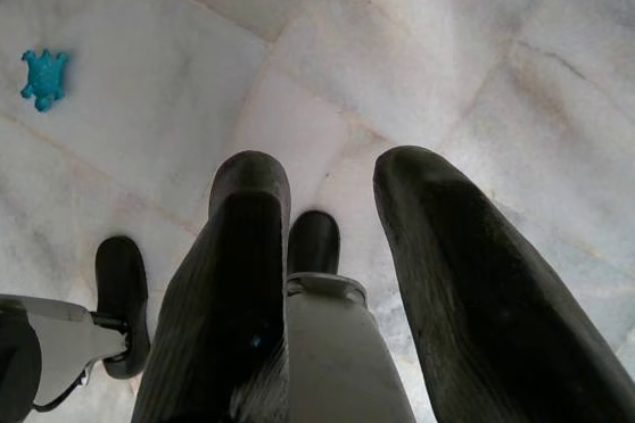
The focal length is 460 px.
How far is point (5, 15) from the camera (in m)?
0.700
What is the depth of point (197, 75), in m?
0.664
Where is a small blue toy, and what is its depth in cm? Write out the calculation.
Position in the image: (44, 84)
Edge pixels: (43, 112), (45, 49)
Apparent size = sqrt((45 - 43)**2 + (112 - 49)**2) = 63 px
Real size ~ 9.2 cm
Distance = focal length * real size / apparent size = 460 * 9.2 / 63 = 67.2 cm
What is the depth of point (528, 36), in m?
0.627
